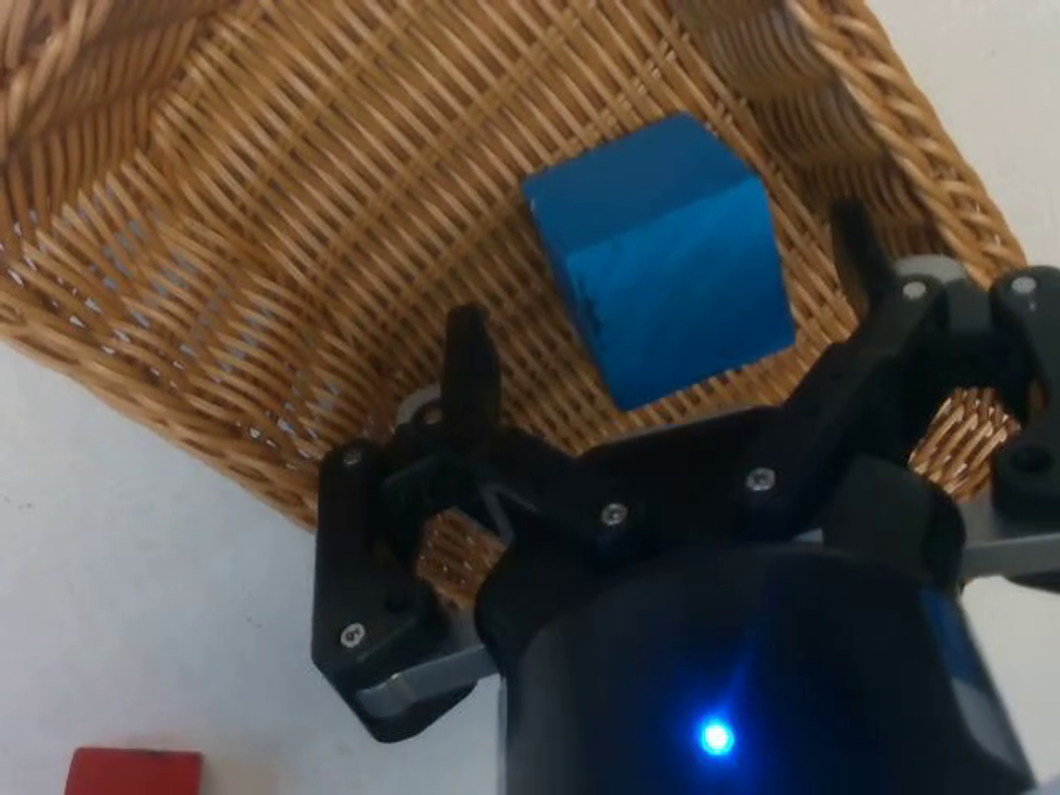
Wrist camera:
How wide does the cube at (x=663, y=282) measure?
51 mm
Depth estimate for the cube at (x=663, y=282), please.
238 mm
